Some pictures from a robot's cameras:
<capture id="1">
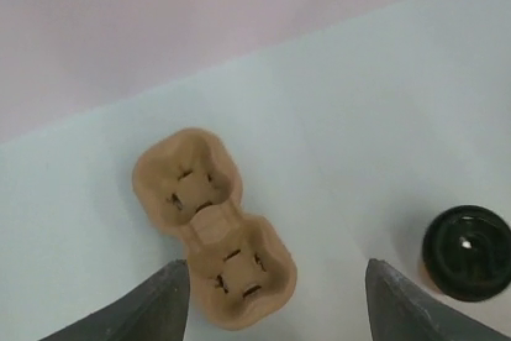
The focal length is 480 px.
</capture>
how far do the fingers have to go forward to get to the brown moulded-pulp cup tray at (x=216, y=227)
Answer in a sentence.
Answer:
For the fingertips to be even with the brown moulded-pulp cup tray at (x=216, y=227), the arm must advance 8.6 in.
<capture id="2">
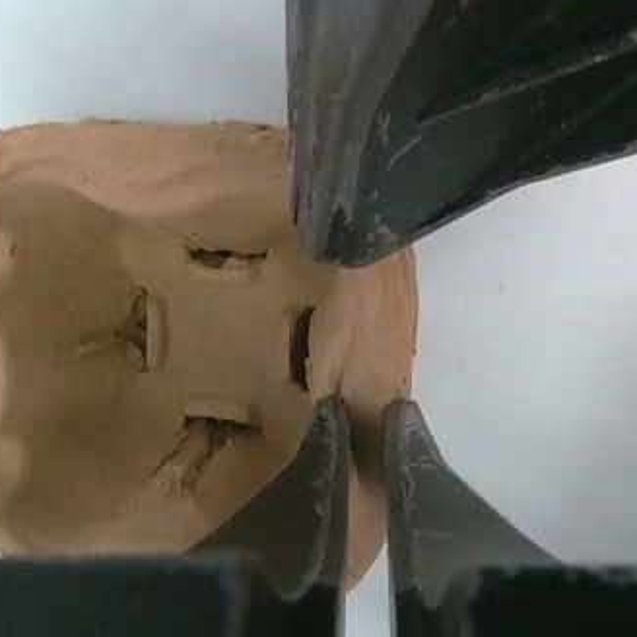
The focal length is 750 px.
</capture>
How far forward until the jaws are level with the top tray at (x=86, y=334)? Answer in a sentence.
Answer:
Depth-wise, along the approach, the top tray at (x=86, y=334) lies in front of the fingers by 1.1 in.
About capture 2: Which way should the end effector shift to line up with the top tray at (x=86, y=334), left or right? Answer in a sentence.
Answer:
To line up with the top tray at (x=86, y=334), the gripper must shift left.
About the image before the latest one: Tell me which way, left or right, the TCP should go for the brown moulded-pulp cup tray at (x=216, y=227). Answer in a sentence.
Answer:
Horizontally, the brown moulded-pulp cup tray at (x=216, y=227) is offset from the gripper to the left.
